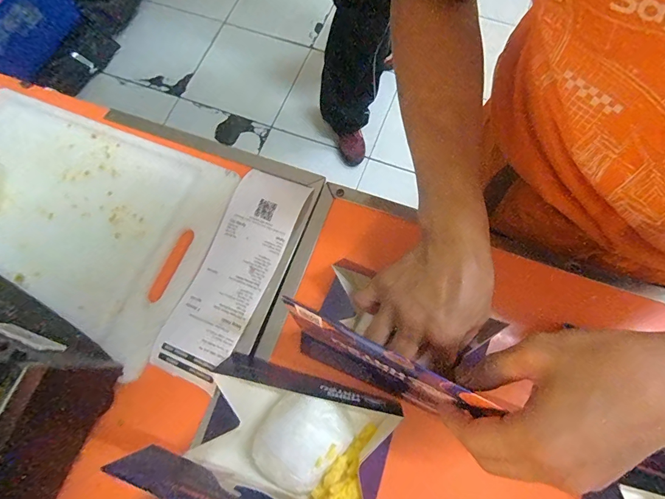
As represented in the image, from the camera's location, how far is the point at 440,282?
11.34 inches

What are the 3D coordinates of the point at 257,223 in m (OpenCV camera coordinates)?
(-0.080, -0.028, 0.425)

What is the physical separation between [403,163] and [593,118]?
45.62 inches

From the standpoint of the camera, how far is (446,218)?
30.3 cm

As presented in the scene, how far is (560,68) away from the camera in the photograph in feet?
0.857

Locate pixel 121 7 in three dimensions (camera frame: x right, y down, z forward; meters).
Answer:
(-0.828, -0.961, 1.579)

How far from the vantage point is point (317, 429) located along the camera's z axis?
0.326m

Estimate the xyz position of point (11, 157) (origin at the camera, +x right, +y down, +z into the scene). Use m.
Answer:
(-0.352, -0.101, 0.452)

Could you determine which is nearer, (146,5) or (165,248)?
(165,248)

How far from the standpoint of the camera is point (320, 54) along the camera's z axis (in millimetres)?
1489

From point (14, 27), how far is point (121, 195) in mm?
1269

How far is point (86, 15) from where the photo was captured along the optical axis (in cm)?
146.5

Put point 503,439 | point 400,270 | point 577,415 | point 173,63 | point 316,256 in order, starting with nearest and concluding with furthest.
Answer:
1. point 577,415
2. point 503,439
3. point 400,270
4. point 316,256
5. point 173,63

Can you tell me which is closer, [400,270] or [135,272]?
[400,270]

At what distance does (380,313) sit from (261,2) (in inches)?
65.20

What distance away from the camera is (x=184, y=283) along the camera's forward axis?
0.415m

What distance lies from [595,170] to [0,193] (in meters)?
0.584

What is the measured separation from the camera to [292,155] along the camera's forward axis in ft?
4.500

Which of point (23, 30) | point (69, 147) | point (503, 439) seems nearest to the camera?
point (503, 439)

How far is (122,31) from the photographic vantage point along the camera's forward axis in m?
1.586

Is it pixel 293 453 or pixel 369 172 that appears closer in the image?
pixel 293 453

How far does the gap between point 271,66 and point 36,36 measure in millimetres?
751

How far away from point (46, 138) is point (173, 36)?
147.3cm
